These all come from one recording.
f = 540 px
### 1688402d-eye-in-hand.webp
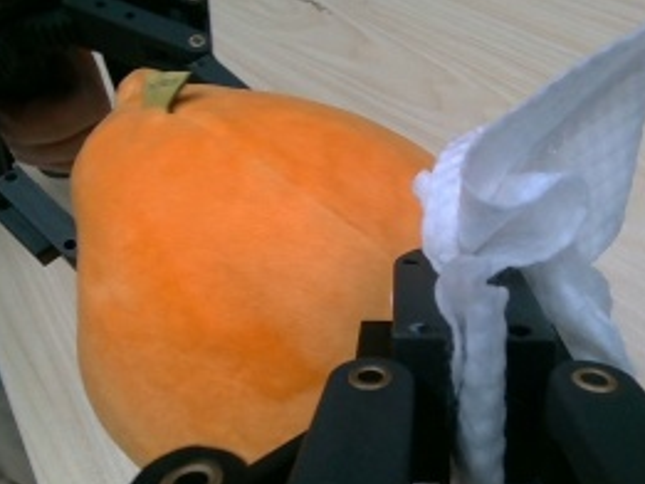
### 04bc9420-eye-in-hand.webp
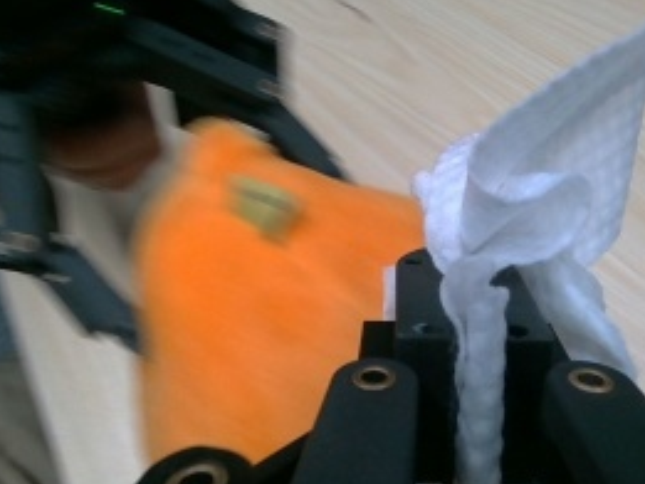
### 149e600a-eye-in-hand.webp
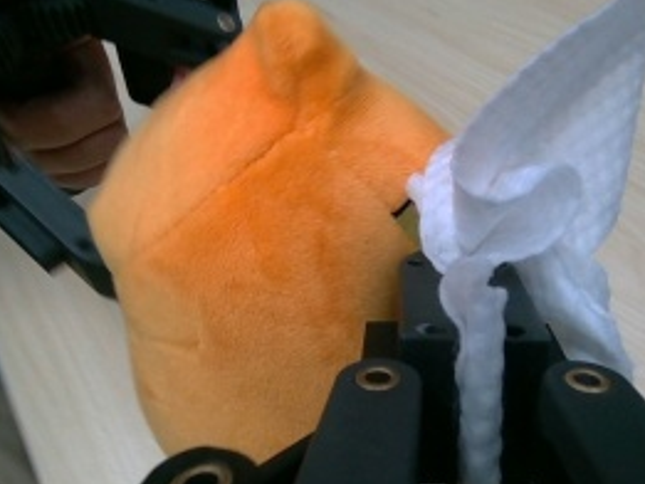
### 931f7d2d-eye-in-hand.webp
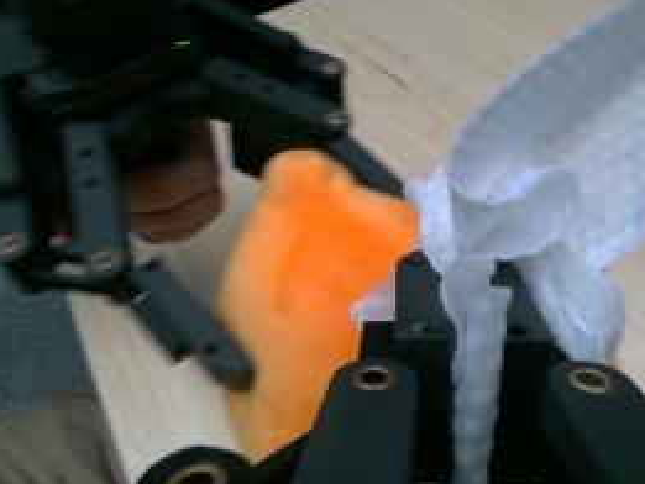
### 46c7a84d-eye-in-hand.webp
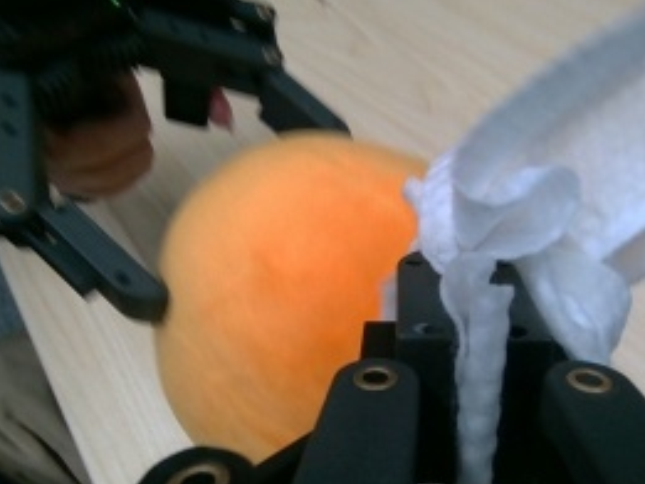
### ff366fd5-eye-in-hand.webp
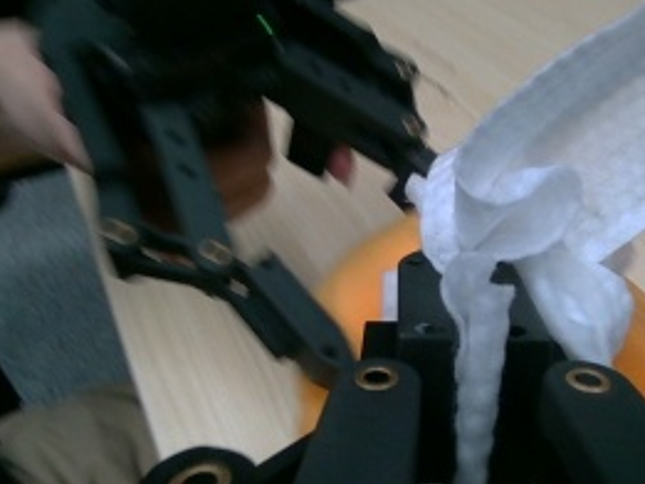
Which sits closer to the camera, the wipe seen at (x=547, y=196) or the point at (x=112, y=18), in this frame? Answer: wipe seen at (x=547, y=196)
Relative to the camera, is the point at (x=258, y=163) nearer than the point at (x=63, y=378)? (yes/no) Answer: Yes.
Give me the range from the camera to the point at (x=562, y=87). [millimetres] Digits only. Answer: 91
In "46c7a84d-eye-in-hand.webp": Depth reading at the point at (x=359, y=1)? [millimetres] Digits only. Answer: 397
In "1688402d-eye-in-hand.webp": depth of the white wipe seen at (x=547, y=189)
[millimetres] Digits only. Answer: 86
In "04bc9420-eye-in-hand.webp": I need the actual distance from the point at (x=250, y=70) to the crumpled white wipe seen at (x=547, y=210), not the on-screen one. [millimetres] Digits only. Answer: 127
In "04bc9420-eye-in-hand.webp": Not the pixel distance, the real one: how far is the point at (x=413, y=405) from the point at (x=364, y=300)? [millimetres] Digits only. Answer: 40
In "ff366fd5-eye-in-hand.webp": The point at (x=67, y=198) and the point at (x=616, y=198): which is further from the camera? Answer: point at (x=67, y=198)
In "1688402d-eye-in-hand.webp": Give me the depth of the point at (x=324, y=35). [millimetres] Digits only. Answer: 356
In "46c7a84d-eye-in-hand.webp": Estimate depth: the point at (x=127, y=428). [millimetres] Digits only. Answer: 231
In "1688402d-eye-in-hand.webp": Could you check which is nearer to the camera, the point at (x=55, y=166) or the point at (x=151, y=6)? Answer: point at (x=151, y=6)
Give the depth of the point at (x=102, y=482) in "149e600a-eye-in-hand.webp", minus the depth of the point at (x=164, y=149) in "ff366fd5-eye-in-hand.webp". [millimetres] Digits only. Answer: 71
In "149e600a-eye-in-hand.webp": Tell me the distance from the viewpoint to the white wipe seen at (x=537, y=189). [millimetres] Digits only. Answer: 88
